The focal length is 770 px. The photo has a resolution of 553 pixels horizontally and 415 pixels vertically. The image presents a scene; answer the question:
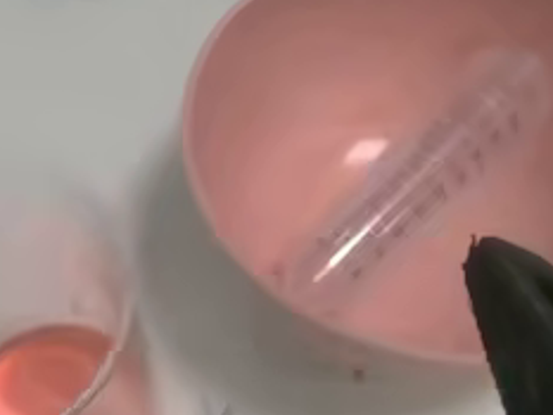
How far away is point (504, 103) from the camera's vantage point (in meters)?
0.286

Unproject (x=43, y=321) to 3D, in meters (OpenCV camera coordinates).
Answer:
(-0.085, 0.041, 0.273)

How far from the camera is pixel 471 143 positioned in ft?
0.929

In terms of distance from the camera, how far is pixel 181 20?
0.354 m

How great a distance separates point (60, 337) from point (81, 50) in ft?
0.459

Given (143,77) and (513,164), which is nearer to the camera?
(513,164)

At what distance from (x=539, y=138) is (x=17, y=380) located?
19.7 centimetres

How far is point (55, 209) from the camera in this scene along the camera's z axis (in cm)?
29.9

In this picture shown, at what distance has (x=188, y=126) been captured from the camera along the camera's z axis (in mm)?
228

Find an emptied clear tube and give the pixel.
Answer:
(421,176)

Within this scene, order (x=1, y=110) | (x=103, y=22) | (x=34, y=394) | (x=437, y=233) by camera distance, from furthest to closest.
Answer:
(x=103, y=22)
(x=1, y=110)
(x=437, y=233)
(x=34, y=394)

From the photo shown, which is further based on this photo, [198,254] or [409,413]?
[198,254]

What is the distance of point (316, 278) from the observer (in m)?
0.263

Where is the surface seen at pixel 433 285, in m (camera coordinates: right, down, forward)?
(0.052, 0.027, 0.276)

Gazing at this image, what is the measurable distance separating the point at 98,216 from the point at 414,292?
4.76 inches

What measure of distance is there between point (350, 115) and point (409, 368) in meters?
0.117

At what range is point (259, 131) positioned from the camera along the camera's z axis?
27.4cm

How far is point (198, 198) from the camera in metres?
0.214
